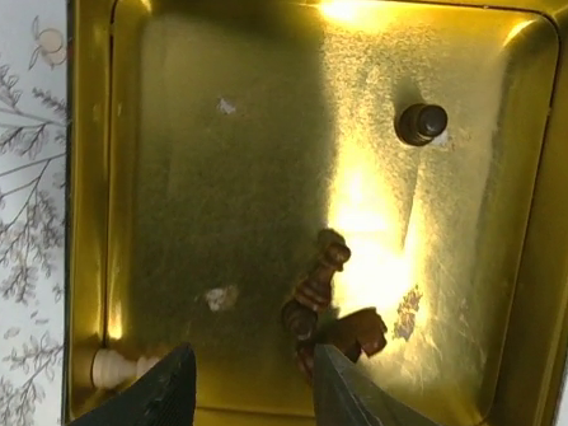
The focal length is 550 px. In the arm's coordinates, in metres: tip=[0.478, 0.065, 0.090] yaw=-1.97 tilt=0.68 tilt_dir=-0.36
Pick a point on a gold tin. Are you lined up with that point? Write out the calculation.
Gold tin: at (250, 78)
Where the gripper would land if it went straight down: (264, 297)
Offset right in the image ~ -0.004 m
Offset up in the image ~ 0.087 m
Image right, in the arm's axes = (cos(yaw), sin(yaw)) = (cos(-1.97), sin(-1.97)) = (-0.389, -0.921)
Image up, in the arm's axes = (-sin(yaw), cos(yaw)) = (0.921, -0.389)
Move = offset right * image right + offset up * image up = -0.004 * (-0.389, -0.921) + 0.087 * (0.921, -0.389) = (0.082, -0.030) m
New position = tip + move = (0.478, 0.065) + (0.082, -0.030) = (0.560, 0.035) m
Length of the move = sqrt(0.082**2 + (-0.030)**2) = 0.087 m
Lined up (within 0.02 m)? 0.087 >= 0.02, so no
